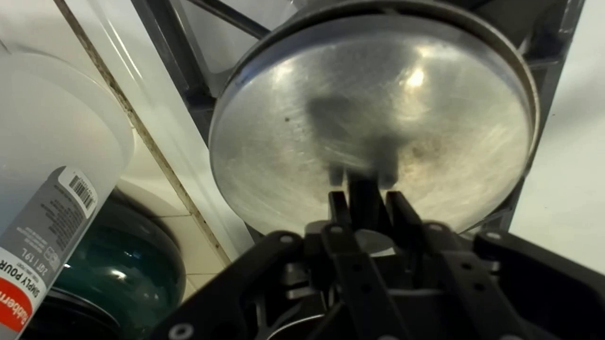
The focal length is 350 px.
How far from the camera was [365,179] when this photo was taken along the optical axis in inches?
6.43

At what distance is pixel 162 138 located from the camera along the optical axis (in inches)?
11.69

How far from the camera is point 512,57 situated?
13.3 cm

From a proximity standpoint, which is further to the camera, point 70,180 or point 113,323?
point 113,323

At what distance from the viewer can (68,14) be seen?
0.23m

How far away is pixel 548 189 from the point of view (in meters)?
0.30

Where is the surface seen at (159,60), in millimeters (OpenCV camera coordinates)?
(-103, -79, 245)

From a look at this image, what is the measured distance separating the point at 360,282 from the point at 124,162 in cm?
25.2

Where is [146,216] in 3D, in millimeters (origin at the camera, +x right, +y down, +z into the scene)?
(-169, 46, 370)

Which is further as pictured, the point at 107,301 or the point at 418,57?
the point at 107,301

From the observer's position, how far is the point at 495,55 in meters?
0.13

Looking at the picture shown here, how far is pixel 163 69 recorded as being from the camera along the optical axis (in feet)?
0.82

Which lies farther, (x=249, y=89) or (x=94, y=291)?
(x=94, y=291)

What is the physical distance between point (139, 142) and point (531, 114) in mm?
280

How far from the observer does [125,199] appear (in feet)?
1.16

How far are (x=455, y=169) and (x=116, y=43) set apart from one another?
23.1 cm

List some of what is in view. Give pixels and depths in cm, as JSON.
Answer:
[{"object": "dark green kettle", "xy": [127, 269], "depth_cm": 31.7}, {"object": "white pitcher", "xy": [56, 113], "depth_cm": 22.4}, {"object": "domed lid", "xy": [293, 156], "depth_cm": 15.7}]

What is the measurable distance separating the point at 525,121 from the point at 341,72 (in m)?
0.08
